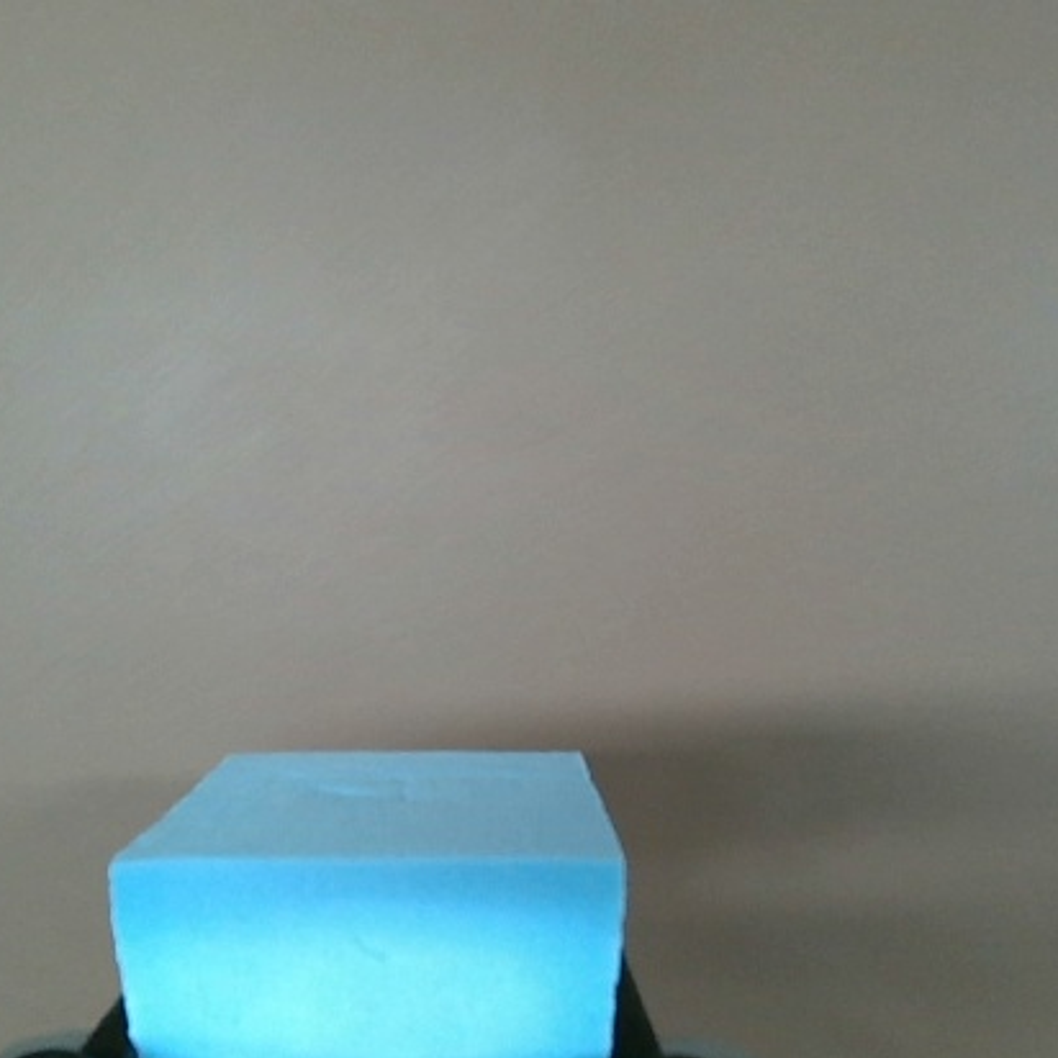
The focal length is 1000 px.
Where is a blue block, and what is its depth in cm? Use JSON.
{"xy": [368, 943], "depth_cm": 11.3}
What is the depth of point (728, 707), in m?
0.244
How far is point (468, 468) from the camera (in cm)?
24.2
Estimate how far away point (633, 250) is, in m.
0.239
